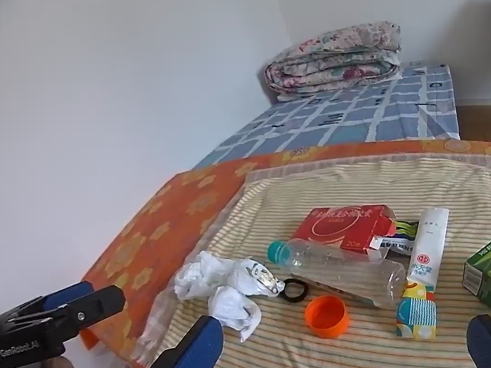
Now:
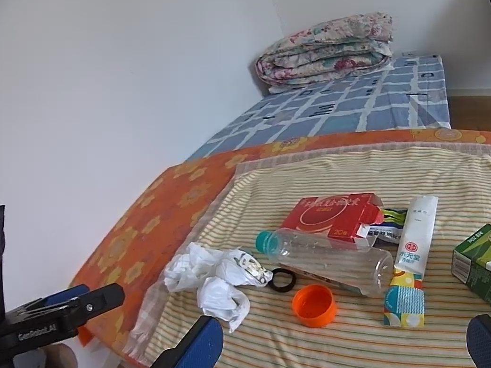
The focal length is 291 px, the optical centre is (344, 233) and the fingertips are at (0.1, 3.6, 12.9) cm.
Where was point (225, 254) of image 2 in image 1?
[236, 263]
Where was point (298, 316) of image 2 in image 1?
[310, 327]
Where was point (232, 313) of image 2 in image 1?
[244, 323]
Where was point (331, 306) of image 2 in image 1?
[343, 317]
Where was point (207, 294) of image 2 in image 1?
[219, 304]
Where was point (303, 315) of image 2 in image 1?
[316, 325]
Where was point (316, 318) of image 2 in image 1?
[328, 329]
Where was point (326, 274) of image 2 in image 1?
[339, 285]
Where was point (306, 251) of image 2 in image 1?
[319, 262]
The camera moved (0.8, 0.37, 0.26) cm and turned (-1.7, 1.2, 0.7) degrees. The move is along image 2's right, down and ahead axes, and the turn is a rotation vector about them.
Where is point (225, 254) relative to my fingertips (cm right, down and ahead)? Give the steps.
Match in image 1: (236, 263)
Lens distortion: small
Without the rotation = (236, 263) rotated by (1.7, -1.2, -0.7) degrees = (230, 256)
Disparity in x = 230 - 225 = 5 px, too small to triangulate
Depth by eye ~ 33.9 cm
Right of the camera ~ -14.8 cm
Down from the camera ~ 2.6 cm
Offset = (right, down, depth) - fingertips = (-14.8, 2.6, 33.9) - (0.1, 3.6, 12.9) = (-14.9, -1.0, 21.0) cm
If I closed now, would that point be between the fingertips? no
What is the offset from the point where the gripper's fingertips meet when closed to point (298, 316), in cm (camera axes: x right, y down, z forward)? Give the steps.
Match in image 1: (310, 327)
Lens distortion: small
Without the rotation = (310, 327) rotated by (1.7, -1.2, -0.7) degrees = (305, 318)
Disparity in x = 305 - 298 = 7 px, too small to triangulate
Depth by eye ~ 30.0 cm
Right of the camera ~ -5.0 cm
Down from the camera ~ 9.0 cm
Offset = (right, down, depth) - fingertips = (-5.0, 9.0, 30.0) - (0.1, 3.6, 12.9) = (-5.1, 5.4, 17.1) cm
If I closed now, would that point be between the fingertips? no
